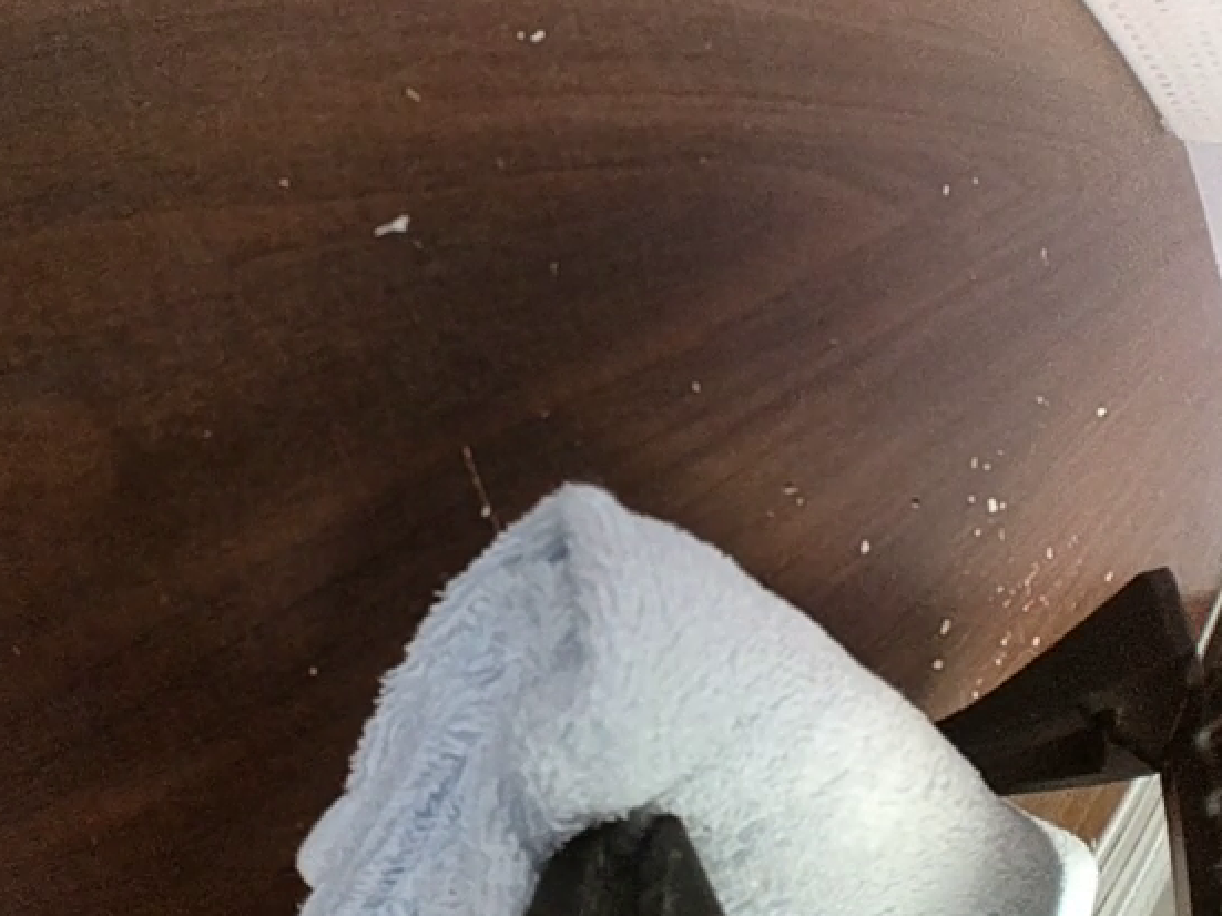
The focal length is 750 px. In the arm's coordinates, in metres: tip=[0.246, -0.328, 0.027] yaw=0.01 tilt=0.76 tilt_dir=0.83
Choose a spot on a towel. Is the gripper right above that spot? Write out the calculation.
Towel: pixel (604, 673)
Where the gripper would land: (543, 798)
Offset right in the image ≈ -0.010 m (as if seen from straight overhead; perspective puts the point's pixel right of the landing spot)
Offset up in the image ≈ 0.027 m
Image right, in the arm's axes = (cos(yaw), sin(yaw)) = (cos(0.01), sin(0.01)) = (1.000, 0.010)
Image up, in the arm's axes = (-sin(yaw), cos(yaw)) = (-0.010, 1.000)
Move = offset right × image right + offset up × image up = -0.010 × (1.000, 0.010) + 0.027 × (-0.010, 1.000) = (-0.010, 0.027) m
New position = tip + move = (0.246, -0.328) + (-0.010, 0.027) = (0.236, -0.301) m
Distance to move = √((-0.010)² + 0.027²) = 0.029 m
Lined up (within 0.02 m)? 0.029 ≥ 0.02, so no
